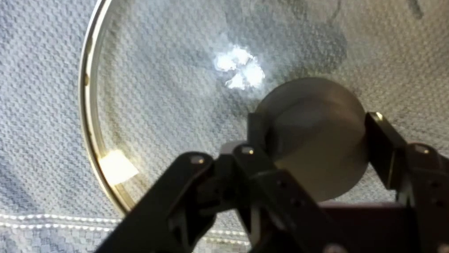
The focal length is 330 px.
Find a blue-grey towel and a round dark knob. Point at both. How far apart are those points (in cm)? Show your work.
Blue-grey towel: pixel (23, 97), depth ≈ 22.6 cm
Round dark knob: pixel (316, 163), depth ≈ 15.4 cm
Offset across the image ≈ 19.2 cm
Depth offset = 22.6 − 15.4 = 7.2 cm
Straight-line distance = √(offset across the image² + depth offset²) = √(19.2² + 7.2²) = 20.5 cm
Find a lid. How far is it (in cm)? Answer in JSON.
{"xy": [161, 74], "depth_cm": 21.5}
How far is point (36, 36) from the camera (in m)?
0.212
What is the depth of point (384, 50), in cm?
20.5
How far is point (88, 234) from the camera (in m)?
0.264
